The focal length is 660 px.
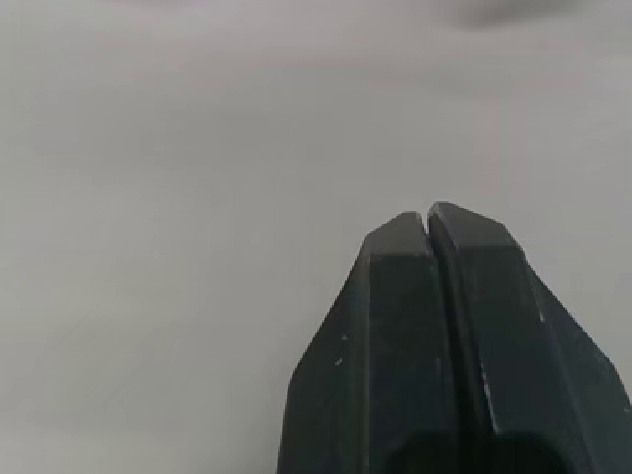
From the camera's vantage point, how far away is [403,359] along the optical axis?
0.064 meters

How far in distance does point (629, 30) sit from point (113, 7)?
0.154 metres

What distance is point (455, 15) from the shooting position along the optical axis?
19.0 centimetres

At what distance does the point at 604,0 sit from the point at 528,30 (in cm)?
3.4

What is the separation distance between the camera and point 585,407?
2.42 inches

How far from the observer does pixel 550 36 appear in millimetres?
187

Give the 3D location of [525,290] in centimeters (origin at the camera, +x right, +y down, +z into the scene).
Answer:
(2.2, 0.6, 7.0)

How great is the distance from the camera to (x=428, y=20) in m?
0.188

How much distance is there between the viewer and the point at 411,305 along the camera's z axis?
6.8 cm

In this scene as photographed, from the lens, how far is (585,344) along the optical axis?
0.221 ft

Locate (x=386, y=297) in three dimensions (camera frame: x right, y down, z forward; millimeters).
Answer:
(7, 6, 69)

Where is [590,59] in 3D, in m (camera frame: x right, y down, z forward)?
(0.080, -0.051, 0.182)

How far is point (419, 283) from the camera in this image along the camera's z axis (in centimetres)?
7.1

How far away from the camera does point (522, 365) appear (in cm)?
6.3
